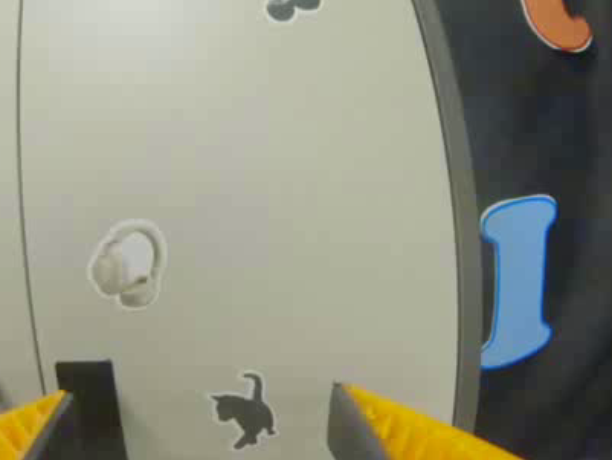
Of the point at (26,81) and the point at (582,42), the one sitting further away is the point at (582,42).
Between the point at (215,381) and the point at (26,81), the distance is 208 mm.
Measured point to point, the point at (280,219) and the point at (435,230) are 87 mm apart.
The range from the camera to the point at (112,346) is 230 mm.
